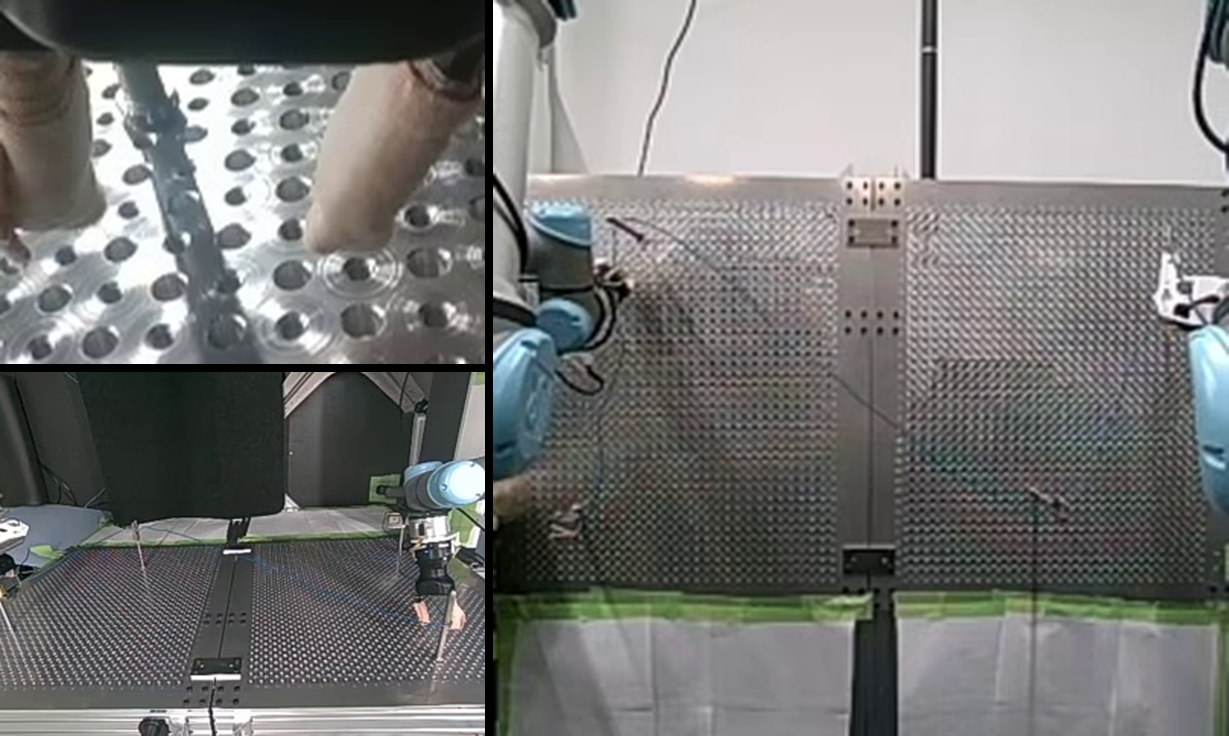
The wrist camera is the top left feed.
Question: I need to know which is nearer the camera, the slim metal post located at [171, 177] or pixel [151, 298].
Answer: pixel [151, 298]

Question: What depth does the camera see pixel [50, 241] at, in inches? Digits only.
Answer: 8.7

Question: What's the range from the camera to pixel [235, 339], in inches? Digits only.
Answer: 7.2

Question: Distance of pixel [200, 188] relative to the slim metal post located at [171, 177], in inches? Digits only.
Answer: 0.4

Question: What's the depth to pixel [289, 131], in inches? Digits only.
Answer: 9.2

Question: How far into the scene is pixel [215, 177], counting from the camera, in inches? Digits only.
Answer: 8.9

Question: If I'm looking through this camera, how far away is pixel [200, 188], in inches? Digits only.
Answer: 8.8

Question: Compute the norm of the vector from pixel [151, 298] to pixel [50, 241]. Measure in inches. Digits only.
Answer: 1.5

